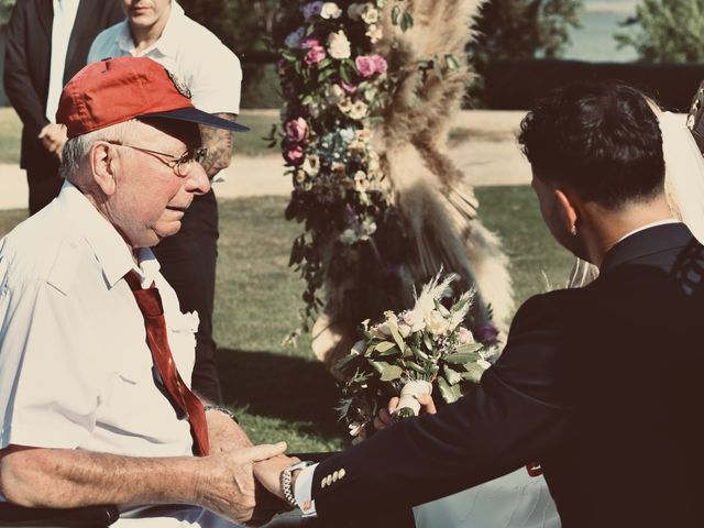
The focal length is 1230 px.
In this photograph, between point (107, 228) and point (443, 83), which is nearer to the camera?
point (107, 228)

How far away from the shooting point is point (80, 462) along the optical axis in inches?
94.9

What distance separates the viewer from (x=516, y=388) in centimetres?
205

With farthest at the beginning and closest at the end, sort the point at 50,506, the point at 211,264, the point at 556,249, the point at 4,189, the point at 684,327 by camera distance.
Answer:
the point at 4,189 > the point at 556,249 > the point at 211,264 > the point at 50,506 > the point at 684,327

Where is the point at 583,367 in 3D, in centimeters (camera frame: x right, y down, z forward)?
(38, 17, 201)

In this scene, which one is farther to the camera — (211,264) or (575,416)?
(211,264)

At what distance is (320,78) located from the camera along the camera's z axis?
18.1ft

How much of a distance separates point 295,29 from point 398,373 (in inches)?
121

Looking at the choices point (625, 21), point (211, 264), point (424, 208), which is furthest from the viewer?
point (625, 21)

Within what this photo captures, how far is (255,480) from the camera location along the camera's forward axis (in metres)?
2.67

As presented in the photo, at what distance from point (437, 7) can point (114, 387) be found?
12.0 feet

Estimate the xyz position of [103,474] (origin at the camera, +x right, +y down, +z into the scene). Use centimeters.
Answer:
(-49, 42, 244)

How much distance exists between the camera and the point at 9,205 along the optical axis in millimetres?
13320

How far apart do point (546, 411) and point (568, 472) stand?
13 centimetres

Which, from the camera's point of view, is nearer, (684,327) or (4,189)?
(684,327)

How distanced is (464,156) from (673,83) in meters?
6.32

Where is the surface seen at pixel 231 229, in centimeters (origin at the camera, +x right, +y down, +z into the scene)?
(-118, -34, 1201)

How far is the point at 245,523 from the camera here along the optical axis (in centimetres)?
268

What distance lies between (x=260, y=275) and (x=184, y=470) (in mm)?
7074

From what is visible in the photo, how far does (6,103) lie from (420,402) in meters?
24.9

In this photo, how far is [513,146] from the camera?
60.0 feet

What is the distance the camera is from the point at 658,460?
2010 mm

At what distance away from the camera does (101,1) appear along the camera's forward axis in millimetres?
5555
